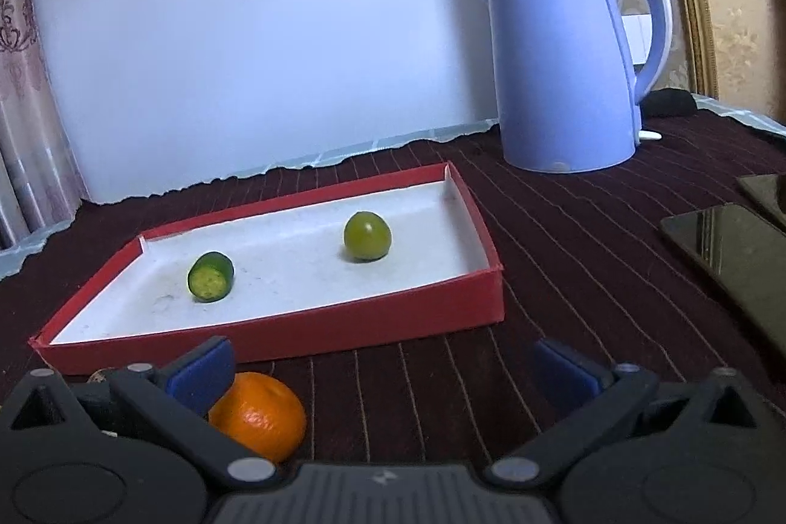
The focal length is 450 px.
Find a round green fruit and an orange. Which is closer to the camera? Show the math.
Round green fruit: pixel (367, 237), depth ~ 31.5 cm
Orange: pixel (259, 422), depth ~ 16.3 cm
Depths: 16.3 < 31.5
Answer: orange
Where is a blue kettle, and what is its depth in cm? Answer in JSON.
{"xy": [568, 53], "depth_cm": 37.7}
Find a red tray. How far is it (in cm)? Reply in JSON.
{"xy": [289, 325], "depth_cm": 22.9}
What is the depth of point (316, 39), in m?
0.887
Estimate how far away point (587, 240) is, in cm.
28.7
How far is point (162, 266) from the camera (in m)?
0.412
